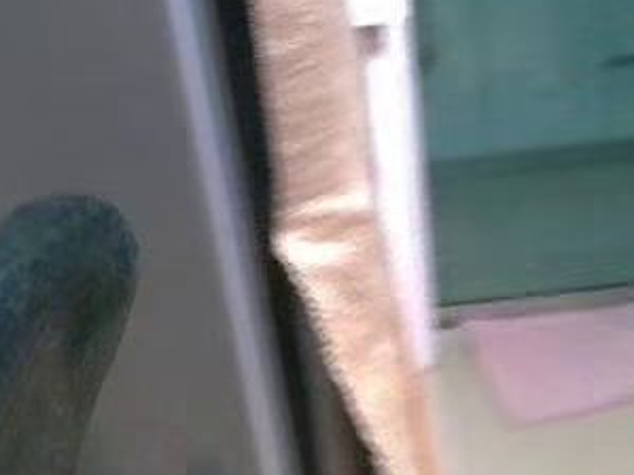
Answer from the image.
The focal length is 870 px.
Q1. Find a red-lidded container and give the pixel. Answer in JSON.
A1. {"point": null}

Q2. Give the pixel coordinates of any cloth. Answer in JSON.
A2. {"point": [304, 77]}

